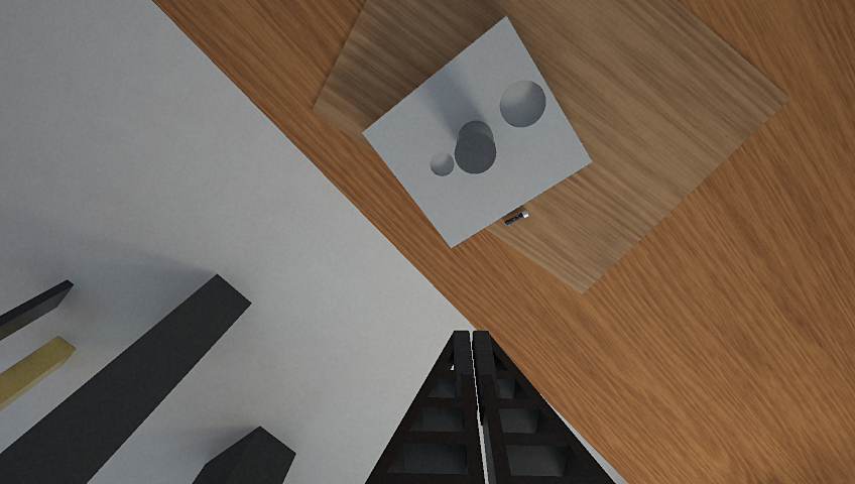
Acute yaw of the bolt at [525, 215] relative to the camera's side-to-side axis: 32°
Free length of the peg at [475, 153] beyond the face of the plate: 68 mm
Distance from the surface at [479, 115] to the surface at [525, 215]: 127 mm
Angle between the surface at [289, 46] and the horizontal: 0°
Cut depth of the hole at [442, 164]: 7 mm
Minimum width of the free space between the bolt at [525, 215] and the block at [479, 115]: 18 mm
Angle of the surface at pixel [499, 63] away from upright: 90°
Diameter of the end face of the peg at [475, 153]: 34 mm
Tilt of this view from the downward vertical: 26°
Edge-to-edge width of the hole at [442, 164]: 25 mm
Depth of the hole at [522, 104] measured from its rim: 15 mm
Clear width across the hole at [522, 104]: 42 mm
